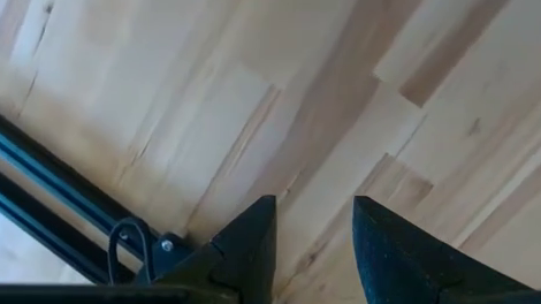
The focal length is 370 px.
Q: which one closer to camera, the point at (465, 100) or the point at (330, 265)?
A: Of the point at (465, 100) and the point at (330, 265), nearest the camera position is the point at (465, 100).
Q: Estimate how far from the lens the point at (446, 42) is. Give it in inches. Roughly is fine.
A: The point at (446, 42) appears at a camera distance of 10 in.
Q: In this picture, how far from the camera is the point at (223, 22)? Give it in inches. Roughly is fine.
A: From where the picture was taken, the point at (223, 22) is about 11 in away.
